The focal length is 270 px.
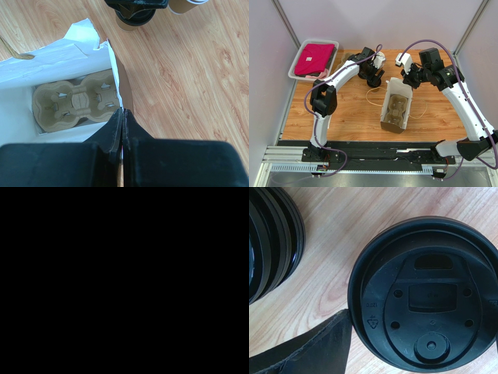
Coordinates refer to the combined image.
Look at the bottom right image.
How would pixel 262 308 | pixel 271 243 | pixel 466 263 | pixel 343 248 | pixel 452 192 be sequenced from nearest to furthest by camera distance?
pixel 466 263
pixel 271 243
pixel 452 192
pixel 343 248
pixel 262 308

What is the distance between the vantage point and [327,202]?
0.225 metres

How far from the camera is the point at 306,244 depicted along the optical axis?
9.35 inches

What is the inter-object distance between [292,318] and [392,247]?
158 millimetres

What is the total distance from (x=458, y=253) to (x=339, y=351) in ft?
0.228

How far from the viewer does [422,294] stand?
5.26 inches

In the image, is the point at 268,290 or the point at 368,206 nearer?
the point at 268,290

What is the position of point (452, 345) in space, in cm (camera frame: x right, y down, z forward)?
(4.2, 3.4, 13.9)

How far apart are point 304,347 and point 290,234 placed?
120 millimetres

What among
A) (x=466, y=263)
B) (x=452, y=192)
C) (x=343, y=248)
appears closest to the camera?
(x=466, y=263)

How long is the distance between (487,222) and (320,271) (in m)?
0.146

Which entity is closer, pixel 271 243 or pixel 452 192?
pixel 271 243

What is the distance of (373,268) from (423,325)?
0.038 m

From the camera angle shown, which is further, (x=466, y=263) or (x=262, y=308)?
(x=262, y=308)

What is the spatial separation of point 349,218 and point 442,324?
0.419 ft

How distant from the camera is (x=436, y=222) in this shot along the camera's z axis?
131 millimetres

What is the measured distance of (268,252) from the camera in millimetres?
169

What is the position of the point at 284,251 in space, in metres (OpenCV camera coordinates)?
(-0.055, -0.018, 0.187)

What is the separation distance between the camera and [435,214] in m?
0.218

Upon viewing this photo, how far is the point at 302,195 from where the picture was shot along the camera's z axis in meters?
0.225

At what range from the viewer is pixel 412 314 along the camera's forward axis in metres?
0.136

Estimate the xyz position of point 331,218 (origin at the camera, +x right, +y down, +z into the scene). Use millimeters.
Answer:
(-32, -49, 229)

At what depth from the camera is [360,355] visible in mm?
267
